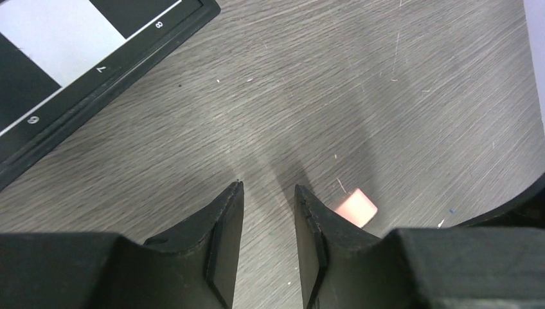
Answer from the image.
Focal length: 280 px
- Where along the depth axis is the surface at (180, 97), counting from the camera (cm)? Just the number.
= 16.3
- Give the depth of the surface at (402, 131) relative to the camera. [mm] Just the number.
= 259
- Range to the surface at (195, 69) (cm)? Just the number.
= 16.6
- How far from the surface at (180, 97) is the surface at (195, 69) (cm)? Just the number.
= 2.0
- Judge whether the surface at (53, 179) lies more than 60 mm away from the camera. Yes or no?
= yes
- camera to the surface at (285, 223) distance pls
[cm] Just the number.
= 20.2
